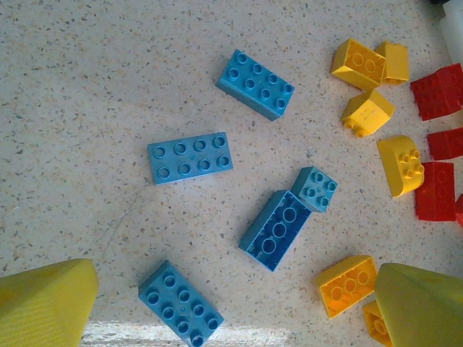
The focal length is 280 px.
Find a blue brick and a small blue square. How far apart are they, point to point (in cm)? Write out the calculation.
Blue brick: at (251, 83), depth: about 24.0 cm
Small blue square: at (314, 187), depth: about 25.5 cm
Difference in the image plane: about 10.7 cm
Depth difference = 25.5 - 24.0 = 1.5 cm
Straight-line distance = sqrt(difference in the image plane^2 + depth difference^2) = sqrt(10.7^2 + 1.5^2) = 10.8 cm
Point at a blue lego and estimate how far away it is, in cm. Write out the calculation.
Location: (277, 225)
Edge pixels: (255, 258), (297, 198)
Apparent size = sqrt((297 - 255)^2 + (258 - 198)^2) = 73 px
Physical size: about 6.3 cm
Depth = focal length * physical size / apparent size = 280 * 6.3 / 73 = 24.2 cm
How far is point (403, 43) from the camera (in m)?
0.327
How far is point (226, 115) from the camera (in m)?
0.253
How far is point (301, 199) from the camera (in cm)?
25.9
